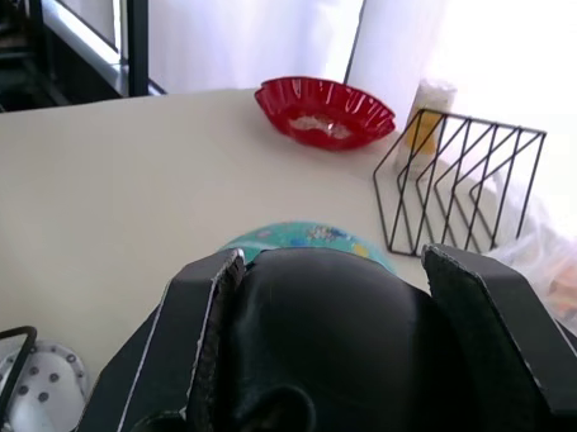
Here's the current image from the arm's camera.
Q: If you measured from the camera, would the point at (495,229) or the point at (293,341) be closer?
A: The point at (293,341).
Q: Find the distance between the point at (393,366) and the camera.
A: 6.8 cm.
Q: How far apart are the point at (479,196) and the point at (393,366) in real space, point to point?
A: 70.3 cm.
